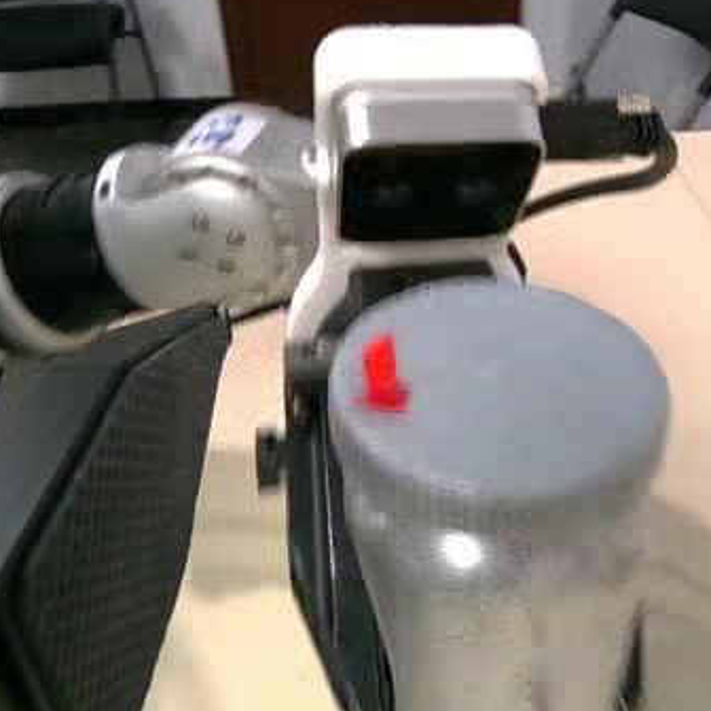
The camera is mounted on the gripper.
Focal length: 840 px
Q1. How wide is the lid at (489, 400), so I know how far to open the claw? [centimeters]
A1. ~4.0 centimeters.

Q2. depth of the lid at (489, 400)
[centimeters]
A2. ~9.3 centimeters.

